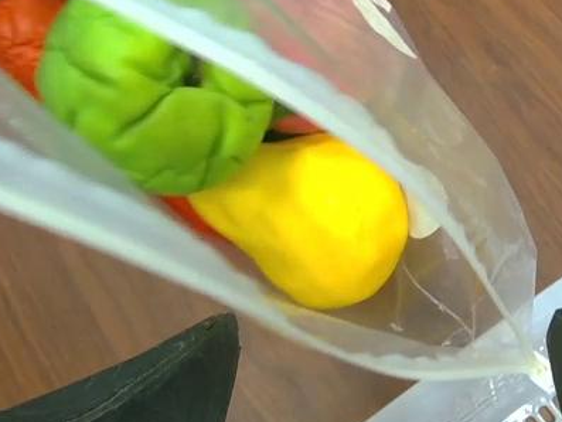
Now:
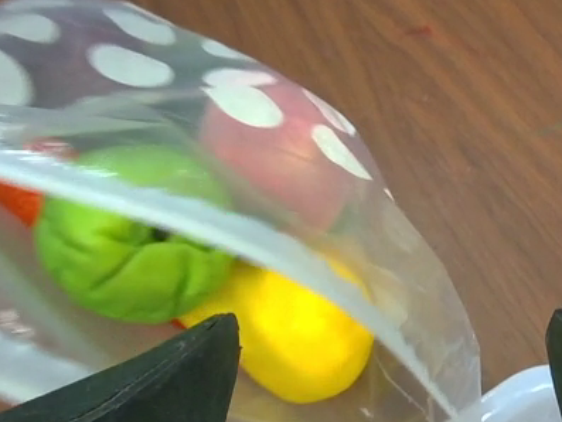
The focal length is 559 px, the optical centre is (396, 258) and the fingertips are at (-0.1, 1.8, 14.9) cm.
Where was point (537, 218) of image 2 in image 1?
out of view
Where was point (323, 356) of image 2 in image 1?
[353, 256]
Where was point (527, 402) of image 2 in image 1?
out of view
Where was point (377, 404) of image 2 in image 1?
[402, 316]
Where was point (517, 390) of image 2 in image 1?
out of view
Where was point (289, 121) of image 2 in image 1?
out of view
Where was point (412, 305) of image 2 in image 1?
[475, 199]
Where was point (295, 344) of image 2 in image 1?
[324, 242]
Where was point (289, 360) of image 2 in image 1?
[315, 261]
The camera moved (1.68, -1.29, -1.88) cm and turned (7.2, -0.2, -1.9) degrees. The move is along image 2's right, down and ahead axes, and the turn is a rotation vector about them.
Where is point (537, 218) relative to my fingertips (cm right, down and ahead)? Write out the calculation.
Match in image 1: out of view, so can't triangulate
Estimated depth ≈ 37.1 cm
Right of the camera = (x − centre x) × depth / focal length = (537 − 396) × 37.1 / 559 = 9.4 cm
Down from the camera = (y − centre y) × depth / focal length = (218 − 258) × 37.1 / 559 = -2.7 cm
Offset = (right, down, depth) − fingertips = (9.4, -2.7, 37.1) − (-0.1, 1.8, 14.9) = (9.5, -4.5, 22.2) cm
Would closing now pinch that exact spot? no
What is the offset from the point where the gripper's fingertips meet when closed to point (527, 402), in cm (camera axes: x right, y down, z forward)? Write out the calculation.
Match in image 1: out of view, so can't triangulate
Estimated depth ≈ 23.3 cm
Right of the camera = (x − centre x) × depth / focal length = (527 − 396) × 23.3 / 559 = 5.5 cm
Down from the camera = (y − centre y) × depth / focal length = (402 − 258) × 23.3 / 559 = 6.0 cm
Offset = (right, down, depth) − fingertips = (5.5, 6.0, 23.3) − (-0.1, 1.8, 14.9) = (5.6, 4.2, 8.4) cm
Would closing now pinch that exact spot? no
